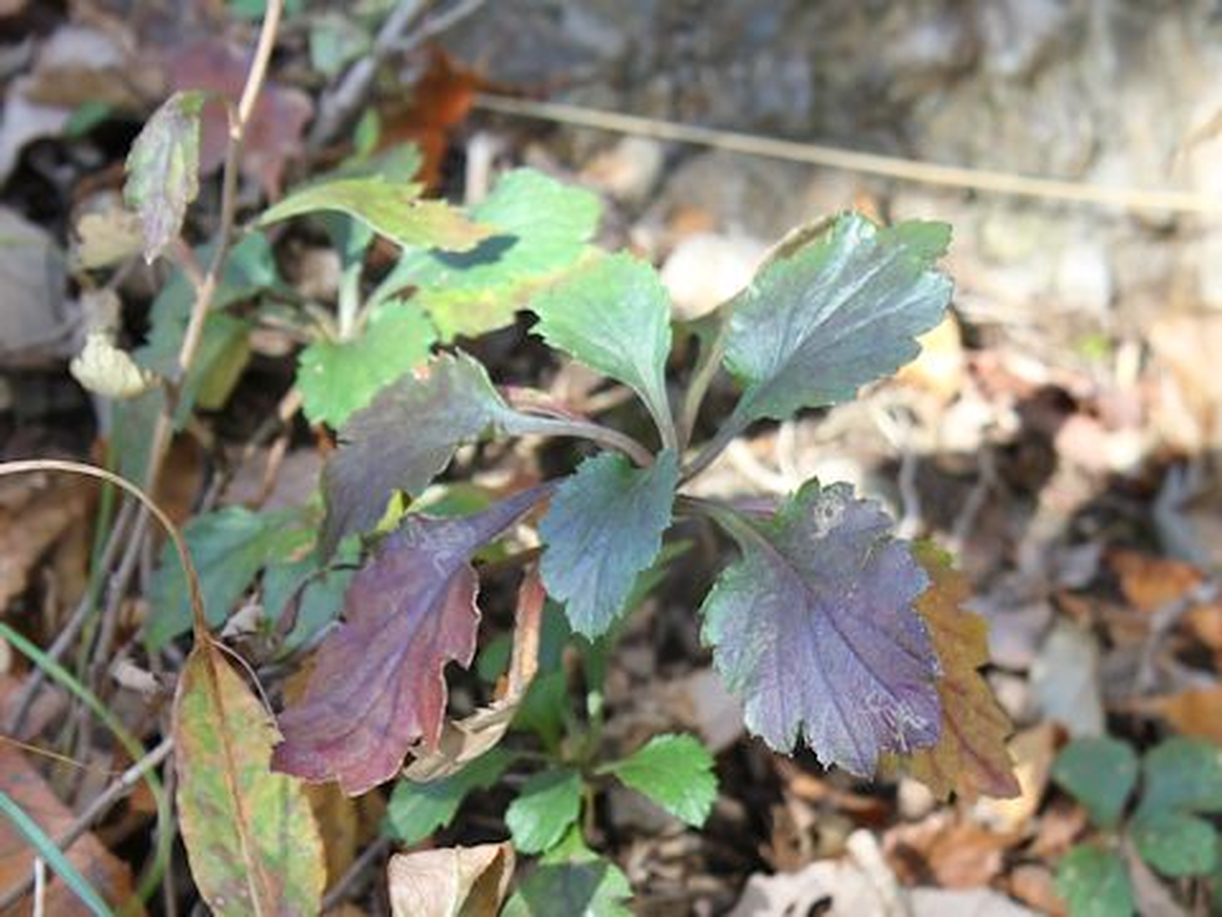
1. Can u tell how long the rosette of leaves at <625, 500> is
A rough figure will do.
It comes to about 12 centimetres.
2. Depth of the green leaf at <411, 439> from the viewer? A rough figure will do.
Looks like 35 centimetres.
